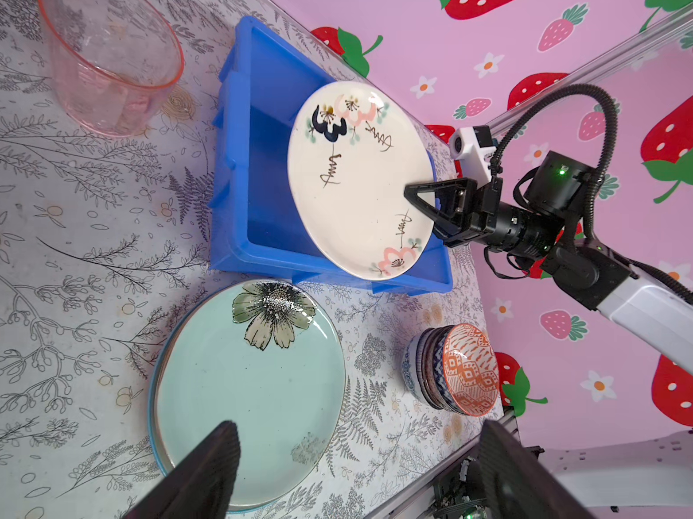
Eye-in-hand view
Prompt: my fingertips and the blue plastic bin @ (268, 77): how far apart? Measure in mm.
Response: 401 mm

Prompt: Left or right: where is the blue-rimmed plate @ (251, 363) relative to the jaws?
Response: Left

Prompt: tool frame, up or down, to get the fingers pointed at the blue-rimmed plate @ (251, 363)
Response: Down

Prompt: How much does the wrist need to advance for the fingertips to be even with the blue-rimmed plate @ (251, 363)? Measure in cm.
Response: 17.5 cm

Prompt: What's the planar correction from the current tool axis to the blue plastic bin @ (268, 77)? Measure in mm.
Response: Left by 110 mm, then up by 118 mm

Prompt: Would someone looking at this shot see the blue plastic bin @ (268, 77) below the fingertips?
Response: No

